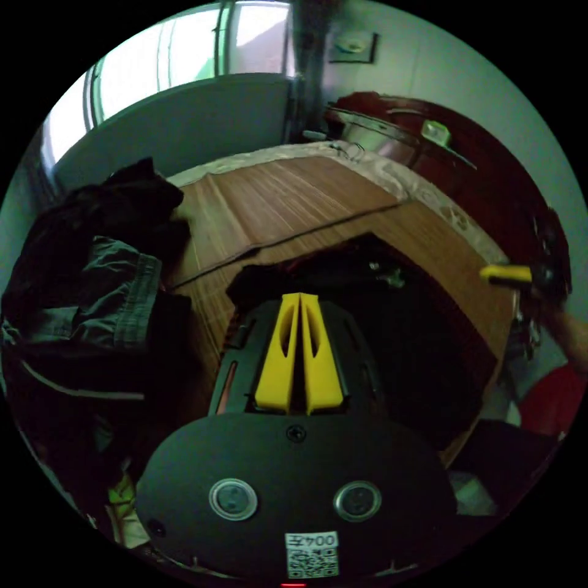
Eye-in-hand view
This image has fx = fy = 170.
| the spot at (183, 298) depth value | 41.2 cm |
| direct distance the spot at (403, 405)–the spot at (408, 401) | 1.9 cm |
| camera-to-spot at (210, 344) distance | 41.3 cm |
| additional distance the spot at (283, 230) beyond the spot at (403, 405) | 27.5 cm |
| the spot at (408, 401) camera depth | 35.2 cm |
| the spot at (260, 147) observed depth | 171.5 cm |
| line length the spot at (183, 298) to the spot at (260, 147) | 238.3 cm |
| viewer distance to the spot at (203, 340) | 41.7 cm |
